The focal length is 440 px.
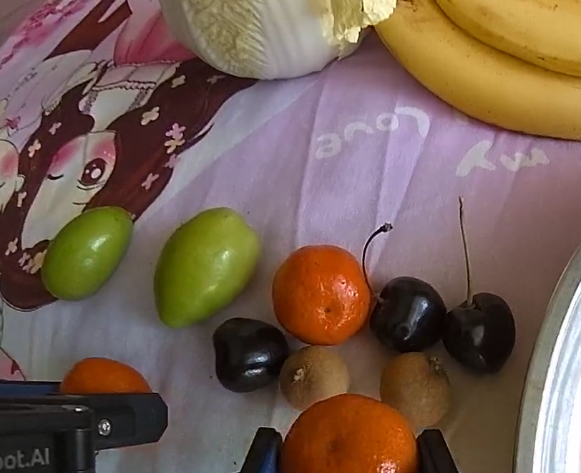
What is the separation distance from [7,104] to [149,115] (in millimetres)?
196

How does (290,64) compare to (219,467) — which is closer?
(219,467)

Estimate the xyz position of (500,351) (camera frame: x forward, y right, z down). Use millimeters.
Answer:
(135, 72, 38)

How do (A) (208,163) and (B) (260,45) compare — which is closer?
(B) (260,45)

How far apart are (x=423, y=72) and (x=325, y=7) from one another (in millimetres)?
54

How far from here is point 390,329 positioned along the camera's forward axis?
0.15m

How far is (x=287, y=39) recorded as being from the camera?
193mm

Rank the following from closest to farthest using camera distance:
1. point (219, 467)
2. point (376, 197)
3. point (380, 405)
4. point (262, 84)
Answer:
point (380, 405)
point (219, 467)
point (376, 197)
point (262, 84)

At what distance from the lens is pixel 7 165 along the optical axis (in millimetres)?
295

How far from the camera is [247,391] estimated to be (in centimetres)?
16.1

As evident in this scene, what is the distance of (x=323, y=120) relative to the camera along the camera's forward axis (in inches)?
8.50

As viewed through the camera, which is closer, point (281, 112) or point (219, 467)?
point (219, 467)

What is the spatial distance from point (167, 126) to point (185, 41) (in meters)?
0.05

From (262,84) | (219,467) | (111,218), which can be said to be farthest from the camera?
(262,84)

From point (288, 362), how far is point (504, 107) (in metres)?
0.15

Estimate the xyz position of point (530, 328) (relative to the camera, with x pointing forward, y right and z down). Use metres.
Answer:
(0.146, 0.091, 0.032)

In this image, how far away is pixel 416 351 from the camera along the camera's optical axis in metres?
0.15

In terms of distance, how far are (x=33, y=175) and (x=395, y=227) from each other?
258 mm

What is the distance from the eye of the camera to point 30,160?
0.29 meters

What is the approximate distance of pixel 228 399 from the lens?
6.65 inches

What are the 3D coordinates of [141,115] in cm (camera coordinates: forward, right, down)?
(26.6, -9.6, -8.0)

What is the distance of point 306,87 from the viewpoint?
9.17 inches

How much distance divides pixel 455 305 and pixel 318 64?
143mm
